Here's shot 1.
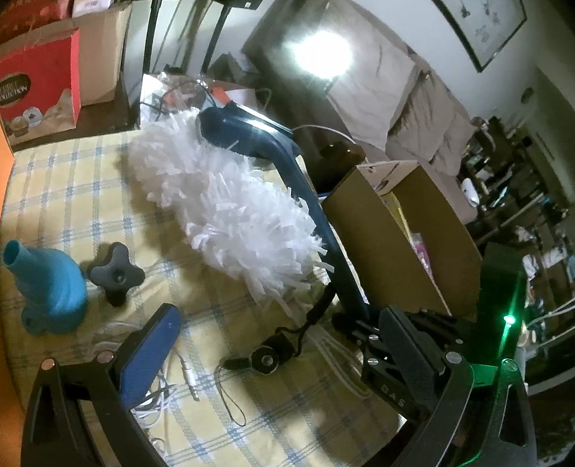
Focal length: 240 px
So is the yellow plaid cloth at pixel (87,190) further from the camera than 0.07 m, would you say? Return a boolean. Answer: True
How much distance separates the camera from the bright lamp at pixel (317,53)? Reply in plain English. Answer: In this image, the depth of the bright lamp at pixel (317,53) is roughly 0.491 m.
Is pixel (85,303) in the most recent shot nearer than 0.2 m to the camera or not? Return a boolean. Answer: True
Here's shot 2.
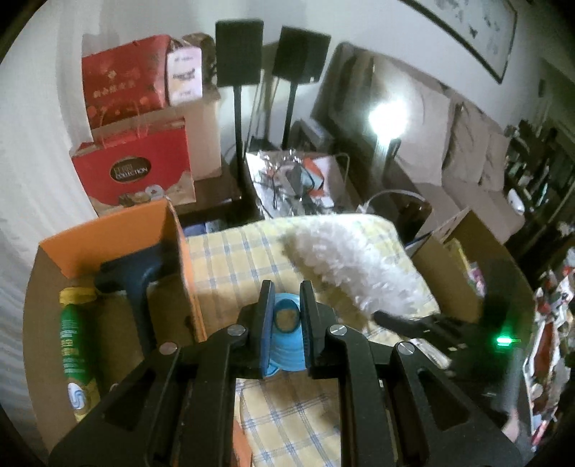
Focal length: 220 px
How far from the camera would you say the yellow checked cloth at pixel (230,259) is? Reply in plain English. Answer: The z-distance from the camera to the yellow checked cloth at pixel (230,259) is 0.309 m.
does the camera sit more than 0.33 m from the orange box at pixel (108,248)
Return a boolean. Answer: False
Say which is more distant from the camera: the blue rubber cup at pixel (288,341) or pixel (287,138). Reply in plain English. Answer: Looking at the blue rubber cup at pixel (288,341) and pixel (287,138), the one further back is pixel (287,138).
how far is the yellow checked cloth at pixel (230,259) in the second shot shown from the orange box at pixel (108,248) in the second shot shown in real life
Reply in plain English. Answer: In the real scene, the orange box at pixel (108,248) in the second shot shown and the yellow checked cloth at pixel (230,259) in the second shot shown are separated by 0.180 m, point to point.
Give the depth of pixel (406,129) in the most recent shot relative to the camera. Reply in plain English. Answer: The camera sees pixel (406,129) in the most recent shot at a depth of 0.771 m.
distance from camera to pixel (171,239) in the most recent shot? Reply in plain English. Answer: Looking through the camera, pixel (171,239) in the most recent shot is about 0.265 m away.
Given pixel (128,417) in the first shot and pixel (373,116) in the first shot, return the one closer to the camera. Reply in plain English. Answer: Comparing pixel (128,417) in the first shot and pixel (373,116) in the first shot, the smaller distance from the camera belongs to pixel (128,417) in the first shot.
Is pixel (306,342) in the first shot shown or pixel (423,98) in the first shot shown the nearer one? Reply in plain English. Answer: Weighing pixel (306,342) in the first shot shown against pixel (423,98) in the first shot shown for camera distance, the nearer is pixel (306,342) in the first shot shown.
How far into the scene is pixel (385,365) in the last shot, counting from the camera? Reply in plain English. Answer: In camera coordinates, pixel (385,365) in the last shot has a depth of 0.063 m.
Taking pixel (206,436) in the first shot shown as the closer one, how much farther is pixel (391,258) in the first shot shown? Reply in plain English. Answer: Relative to the camera, pixel (391,258) in the first shot shown is deeper than pixel (206,436) in the first shot shown by 0.135 m.
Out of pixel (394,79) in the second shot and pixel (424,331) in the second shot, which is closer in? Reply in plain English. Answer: Of pixel (394,79) in the second shot and pixel (424,331) in the second shot, the shallower in depth is pixel (424,331) in the second shot.
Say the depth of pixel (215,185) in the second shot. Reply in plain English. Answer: Relative to the camera, pixel (215,185) in the second shot sits at a depth of 0.672 m.
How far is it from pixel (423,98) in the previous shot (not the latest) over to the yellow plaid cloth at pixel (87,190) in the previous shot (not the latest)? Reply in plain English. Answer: A straight line from pixel (423,98) in the previous shot (not the latest) to the yellow plaid cloth at pixel (87,190) in the previous shot (not the latest) would be 1.418 m long.
